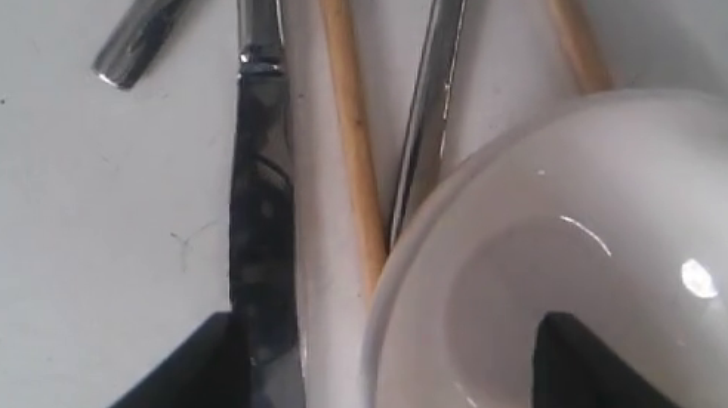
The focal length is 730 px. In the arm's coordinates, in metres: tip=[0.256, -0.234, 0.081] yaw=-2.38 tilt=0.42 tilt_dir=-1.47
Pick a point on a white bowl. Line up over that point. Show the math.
White bowl: pixel (647, 215)
Going straight down, the gripper lands at: (374, 345)
Error right in the image ≈ 0.070 m
Error up in the image ≈ 0.020 m
Image right, in the arm's axes = (cos(yaw), sin(yaw)) = (cos(-2.38), sin(-2.38)) = (-0.724, -0.690)
Image up, in the arm's axes = (-sin(yaw), cos(yaw)) = (0.690, -0.724)
Move = error right · image right + error up · image up = 0.070 · (-0.724, -0.690) + 0.020 · (0.690, -0.724) = (-0.037, -0.063) m
Goal = tip + move = (0.256, -0.234) + (-0.037, -0.063) = (0.219, -0.297) m
Length of the move = √((-0.037)² + (-0.063)²) = 0.073 m
Lined up before moving (within 0.02 m)? 0.073 ≥ 0.02, so no
